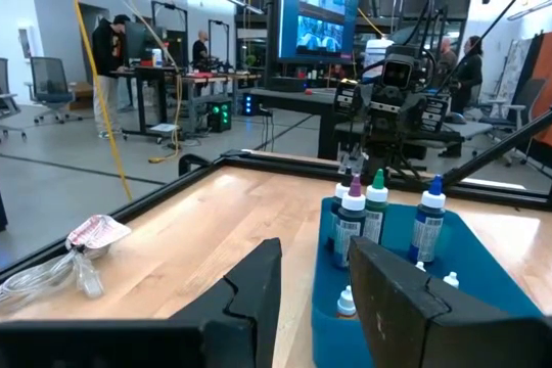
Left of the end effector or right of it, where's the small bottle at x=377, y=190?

Relative to my fingers, the small bottle at x=377, y=190 is on my right.

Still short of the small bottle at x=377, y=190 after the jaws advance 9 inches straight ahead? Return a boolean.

True

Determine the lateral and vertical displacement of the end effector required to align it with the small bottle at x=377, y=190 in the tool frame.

The in-plane displacement from the gripper axis to the small bottle at x=377, y=190 amounts to 4.5 inches to the right and 3.9 inches down.

